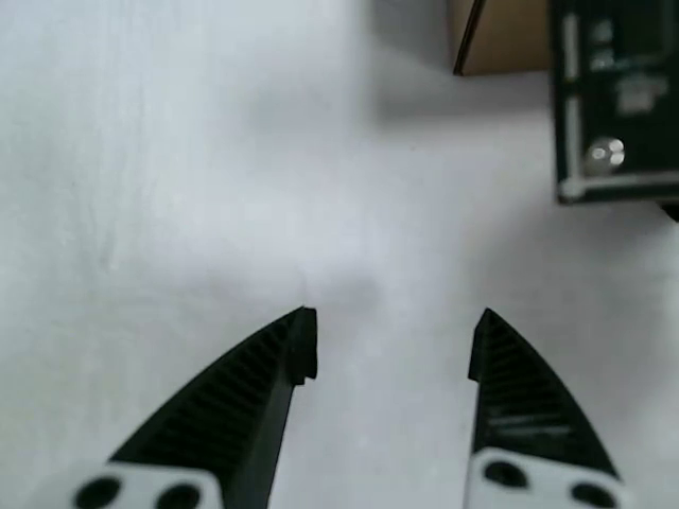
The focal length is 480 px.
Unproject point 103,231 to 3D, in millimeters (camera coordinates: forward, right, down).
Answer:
(181, -89, -9)

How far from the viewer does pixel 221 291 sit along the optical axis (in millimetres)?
173

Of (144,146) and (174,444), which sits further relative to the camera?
(144,146)

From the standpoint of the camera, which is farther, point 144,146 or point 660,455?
point 144,146

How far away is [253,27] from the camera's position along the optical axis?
0.19 m

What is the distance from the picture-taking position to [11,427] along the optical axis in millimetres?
169

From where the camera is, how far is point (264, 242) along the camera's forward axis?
0.18 meters

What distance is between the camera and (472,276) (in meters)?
0.17

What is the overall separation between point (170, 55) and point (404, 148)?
0.335ft

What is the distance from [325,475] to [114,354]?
0.09 meters

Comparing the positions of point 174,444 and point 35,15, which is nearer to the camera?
point 174,444

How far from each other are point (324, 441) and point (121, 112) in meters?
0.15

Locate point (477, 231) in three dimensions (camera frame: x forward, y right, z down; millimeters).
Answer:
(172, 50, -8)

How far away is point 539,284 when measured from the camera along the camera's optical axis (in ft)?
0.55

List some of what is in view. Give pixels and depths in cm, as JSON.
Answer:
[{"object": "cardboard box", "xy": [507, 38], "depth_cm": 16.1}]

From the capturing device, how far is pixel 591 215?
0.17 m

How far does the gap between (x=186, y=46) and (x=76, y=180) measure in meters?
0.07

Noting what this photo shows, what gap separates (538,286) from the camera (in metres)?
0.17
